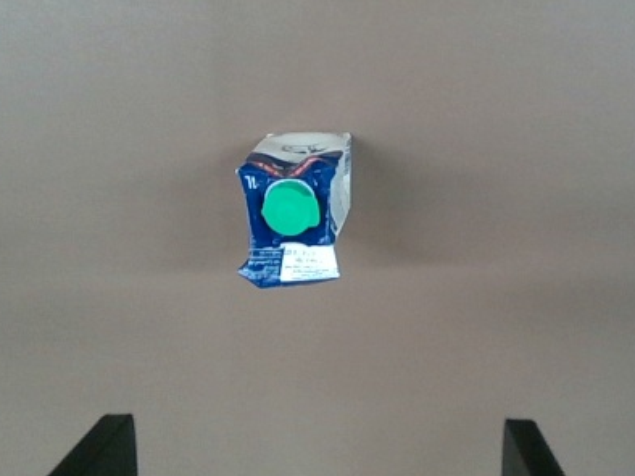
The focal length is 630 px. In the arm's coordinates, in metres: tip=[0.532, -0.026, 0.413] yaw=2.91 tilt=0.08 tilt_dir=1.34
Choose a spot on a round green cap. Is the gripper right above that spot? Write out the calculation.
Round green cap: at (289, 204)
Where the gripper would land: (348, 205)
Error right in the picture: about -0.033 m
Error up in the picture: about 0.021 m
Picture right, in the arm's axes = (cos(yaw), sin(yaw)) = (cos(2.91), sin(2.91)) = (-0.973, 0.230)
Picture up, in the arm's axes = (-sin(yaw), cos(yaw)) = (-0.230, -0.973)
Move = error right * picture right + error up * picture up = -0.033 * (-0.973, 0.230) + 0.021 * (-0.230, -0.973) = (0.027, -0.028) m
Target = tip + move = (0.532, -0.026) + (0.027, -0.028) = (0.559, -0.054) m
Distance to move = sqrt(0.027^2 + (-0.028)^2) = 0.039 m
Lined up (within 0.02 m)? 0.039 >= 0.02, so no
